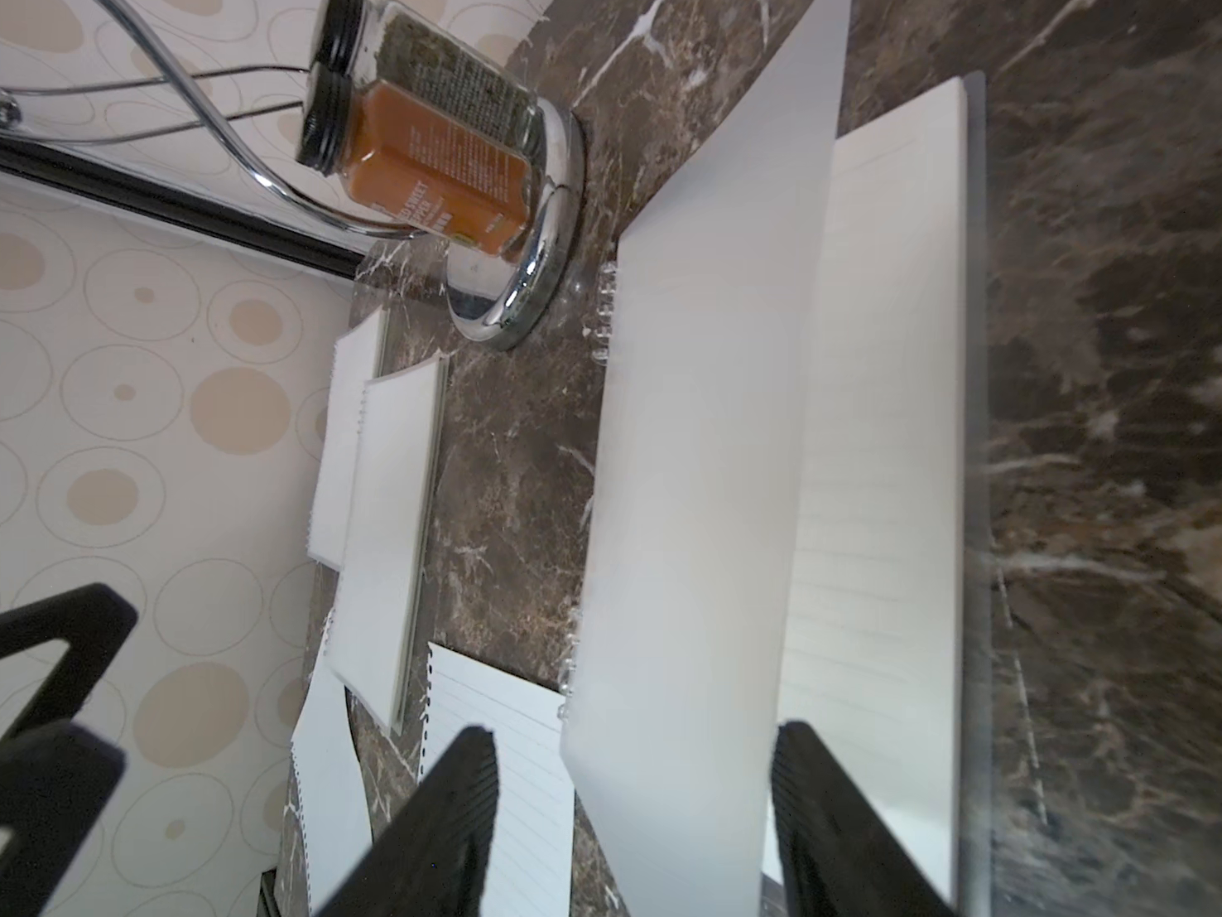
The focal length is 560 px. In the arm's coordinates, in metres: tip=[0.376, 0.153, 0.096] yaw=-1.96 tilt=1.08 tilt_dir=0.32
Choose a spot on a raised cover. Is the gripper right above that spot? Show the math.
Raised cover: pixel (701, 499)
Where the gripper would land: (881, 701)
Offset right in the image ≈ -0.058 m
Offset up in the image ≈ 0.056 m
Image right, in the arm's axes = (cos(yaw), sin(yaw)) = (cos(-1.96), sin(-1.96)) = (-0.379, -0.925)
Image up, in the arm's axes = (-sin(yaw), cos(yaw)) = (0.925, -0.379)
Move = offset right * image right + offset up * image up = -0.058 * (-0.379, -0.925) + 0.056 * (0.925, -0.379) = (0.074, 0.032) m
Target = tip + move = (0.376, 0.153) + (0.074, 0.032) = (0.450, 0.185) m
Length of the move = sqrt(0.074^2 + 0.032^2) = 0.081 m
Lined up (within 0.02 m)? 0.081 >= 0.02, so no
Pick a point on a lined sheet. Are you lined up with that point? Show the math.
Lined sheet: pixel (873, 457)
Where the gripper would land: (881, 701)
Offset right in the image ≈ 0.004 m
Offset up in the image ≈ 0.060 m
Image right, in the arm's axes = (cos(yaw), sin(yaw)) = (cos(-1.96), sin(-1.96)) = (-0.379, -0.925)
Image up, in the arm's axes = (-sin(yaw), cos(yaw)) = (0.925, -0.379)
Move = offset right * image right + offset up * image up = 0.004 * (-0.379, -0.925) + 0.060 * (0.925, -0.379) = (0.054, -0.026) m
Target = tip + move = (0.376, 0.153) + (0.054, -0.026) = (0.430, 0.127) m
Length of the move = sqrt(0.054^2 + (-0.026)^2) = 0.060 m
Lined up (within 0.02 m)? 0.060 >= 0.02, so no
